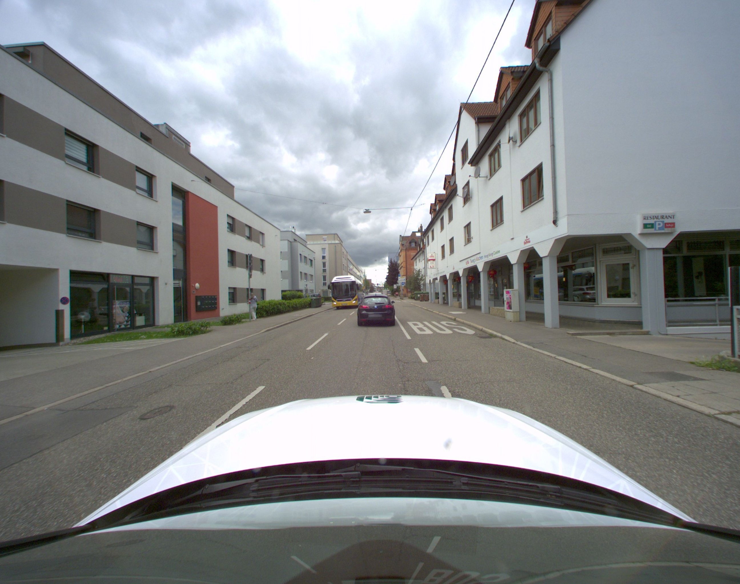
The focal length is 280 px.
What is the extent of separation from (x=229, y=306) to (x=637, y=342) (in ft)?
77.7

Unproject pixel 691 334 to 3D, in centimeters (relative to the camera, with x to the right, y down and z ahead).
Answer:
(989, 137, 866)

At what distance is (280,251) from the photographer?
34.0m

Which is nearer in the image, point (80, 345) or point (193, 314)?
point (80, 345)

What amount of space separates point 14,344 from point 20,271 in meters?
2.76

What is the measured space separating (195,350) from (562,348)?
1018cm

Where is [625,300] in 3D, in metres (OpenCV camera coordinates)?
(9.48, 0.40, 10.46)

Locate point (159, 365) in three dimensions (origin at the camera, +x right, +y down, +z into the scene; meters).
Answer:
(-5.15, 1.77, 6.60)

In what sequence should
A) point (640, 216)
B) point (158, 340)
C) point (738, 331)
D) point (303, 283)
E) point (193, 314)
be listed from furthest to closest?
point (303, 283)
point (193, 314)
point (158, 340)
point (640, 216)
point (738, 331)

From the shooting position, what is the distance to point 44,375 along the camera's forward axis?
5.65m

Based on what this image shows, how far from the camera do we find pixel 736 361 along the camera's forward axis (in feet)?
15.6

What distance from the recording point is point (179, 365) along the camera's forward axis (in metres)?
6.69

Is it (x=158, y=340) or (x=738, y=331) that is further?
(x=158, y=340)

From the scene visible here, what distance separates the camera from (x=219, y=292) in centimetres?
2078

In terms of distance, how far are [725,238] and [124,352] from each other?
20.3 metres

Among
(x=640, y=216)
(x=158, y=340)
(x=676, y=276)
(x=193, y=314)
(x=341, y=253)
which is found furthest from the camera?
(x=341, y=253)

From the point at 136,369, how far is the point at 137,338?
6006mm

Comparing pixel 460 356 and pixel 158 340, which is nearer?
pixel 460 356

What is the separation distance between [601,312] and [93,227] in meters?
21.3

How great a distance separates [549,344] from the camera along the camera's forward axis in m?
7.62

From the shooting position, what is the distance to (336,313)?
22081mm

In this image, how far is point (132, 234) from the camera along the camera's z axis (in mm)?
13537

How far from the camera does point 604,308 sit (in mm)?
10768
